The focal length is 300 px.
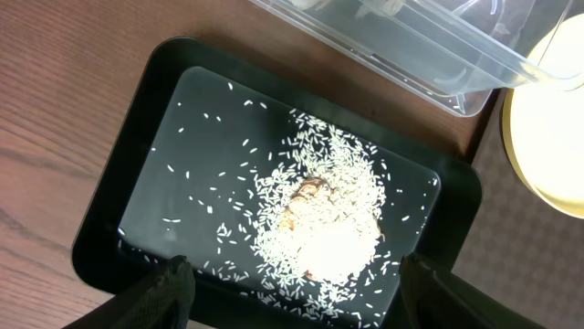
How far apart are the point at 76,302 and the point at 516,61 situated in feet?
1.183

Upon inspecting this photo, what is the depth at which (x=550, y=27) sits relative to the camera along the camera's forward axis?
259 millimetres

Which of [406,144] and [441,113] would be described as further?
[441,113]

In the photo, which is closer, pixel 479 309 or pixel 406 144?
pixel 479 309

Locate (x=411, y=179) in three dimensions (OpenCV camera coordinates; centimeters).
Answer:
(10.6, 1.3, 26.7)

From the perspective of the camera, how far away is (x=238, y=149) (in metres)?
0.247

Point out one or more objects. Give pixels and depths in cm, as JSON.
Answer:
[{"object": "tray", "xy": [137, 137], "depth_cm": 22.5}, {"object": "rice", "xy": [325, 224], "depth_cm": 25.4}]

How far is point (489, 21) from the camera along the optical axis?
265mm

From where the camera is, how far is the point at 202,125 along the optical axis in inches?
9.56

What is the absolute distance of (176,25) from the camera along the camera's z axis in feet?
0.784

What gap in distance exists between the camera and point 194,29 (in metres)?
0.241

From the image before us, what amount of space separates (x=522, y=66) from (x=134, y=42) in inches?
10.62

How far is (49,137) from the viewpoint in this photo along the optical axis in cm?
23.3

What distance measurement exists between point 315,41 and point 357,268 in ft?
0.663

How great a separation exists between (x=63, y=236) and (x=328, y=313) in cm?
23.5

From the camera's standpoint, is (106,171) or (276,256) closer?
(106,171)

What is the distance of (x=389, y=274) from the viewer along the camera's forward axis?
0.891 feet

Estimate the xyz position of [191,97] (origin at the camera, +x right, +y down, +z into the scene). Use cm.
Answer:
(-8.4, -5.5, 24.0)
